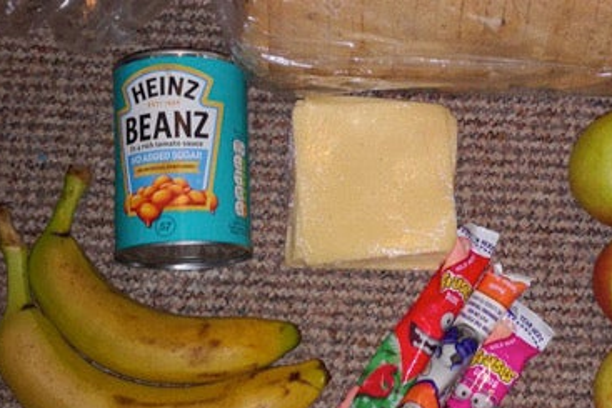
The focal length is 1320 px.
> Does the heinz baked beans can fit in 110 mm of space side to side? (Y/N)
Y
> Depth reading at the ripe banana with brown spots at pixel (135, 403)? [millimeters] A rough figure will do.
about 666 mm
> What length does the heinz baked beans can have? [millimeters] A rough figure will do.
about 109 mm
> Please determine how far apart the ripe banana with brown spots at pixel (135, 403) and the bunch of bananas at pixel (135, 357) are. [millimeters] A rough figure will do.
about 24 mm
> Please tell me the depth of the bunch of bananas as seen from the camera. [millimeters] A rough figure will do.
about 669 mm
